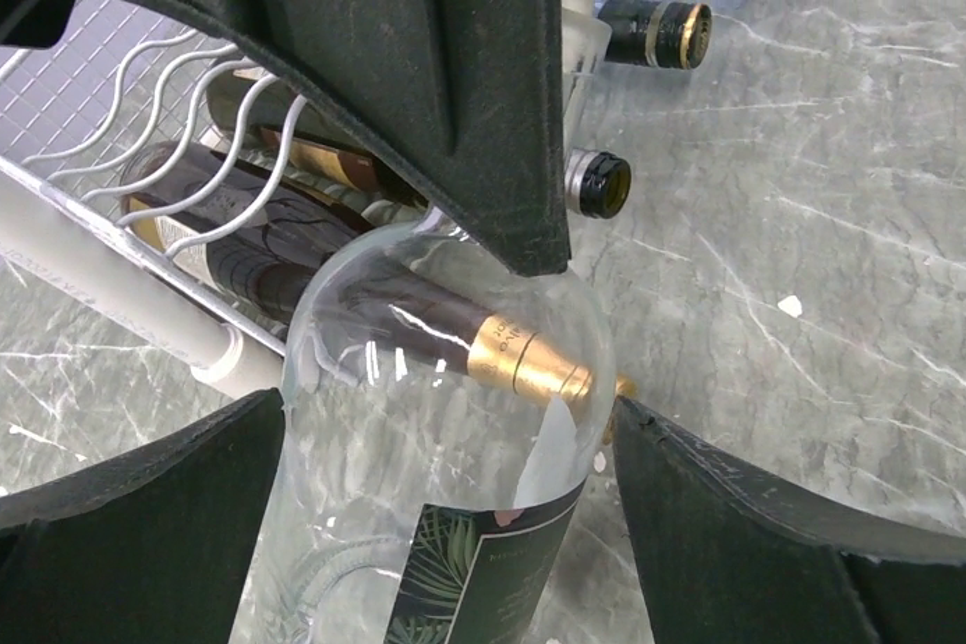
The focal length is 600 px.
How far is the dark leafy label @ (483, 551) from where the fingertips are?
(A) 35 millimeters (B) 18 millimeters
A
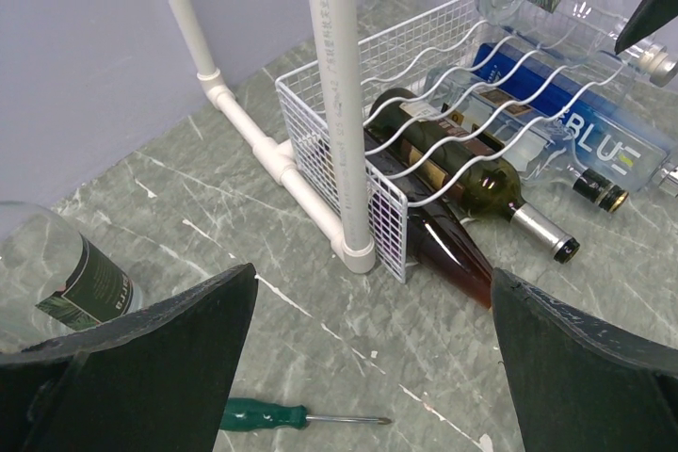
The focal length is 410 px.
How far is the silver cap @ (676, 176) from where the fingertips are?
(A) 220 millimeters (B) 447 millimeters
B
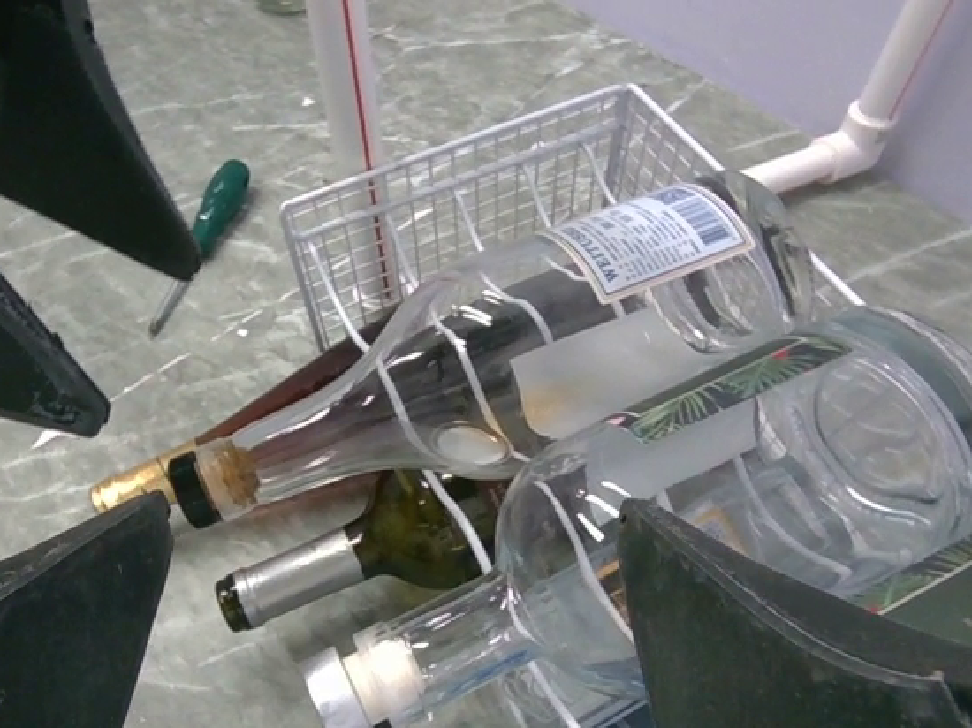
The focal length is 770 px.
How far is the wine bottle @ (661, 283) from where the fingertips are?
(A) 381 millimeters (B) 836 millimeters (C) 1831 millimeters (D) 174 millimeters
D
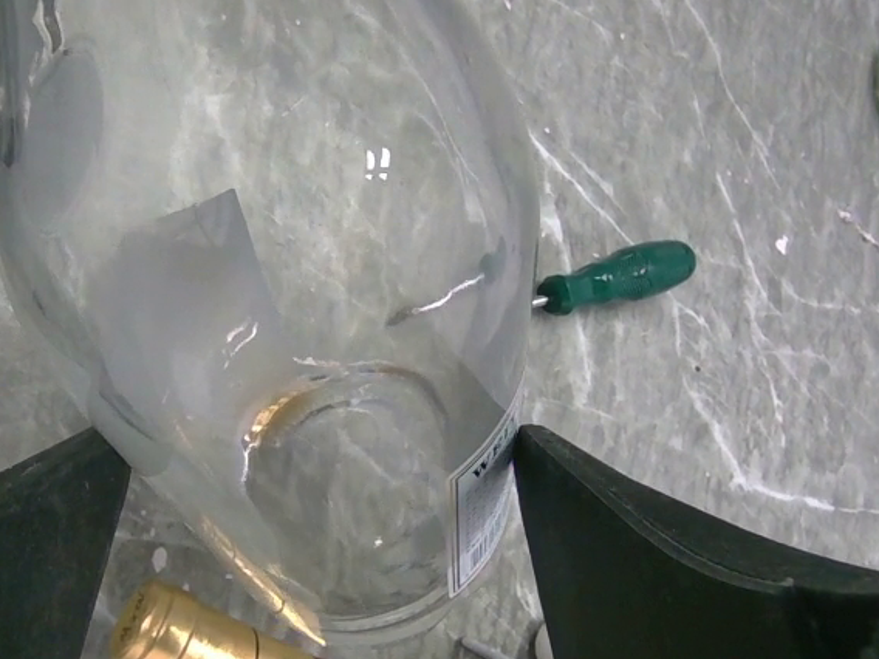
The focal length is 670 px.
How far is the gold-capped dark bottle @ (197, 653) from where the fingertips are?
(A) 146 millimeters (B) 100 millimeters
B
